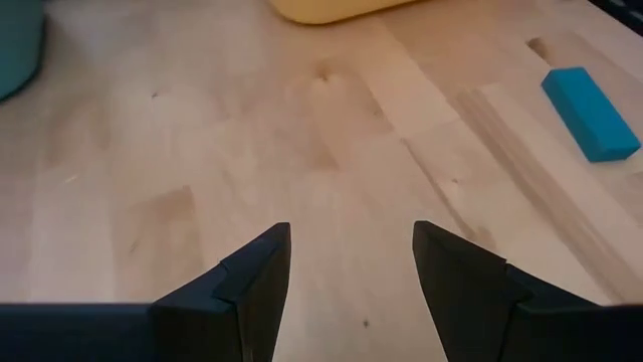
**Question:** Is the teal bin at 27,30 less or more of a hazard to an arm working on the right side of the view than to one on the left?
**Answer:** Less

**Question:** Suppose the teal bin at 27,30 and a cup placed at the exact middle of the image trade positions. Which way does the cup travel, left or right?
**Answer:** Left

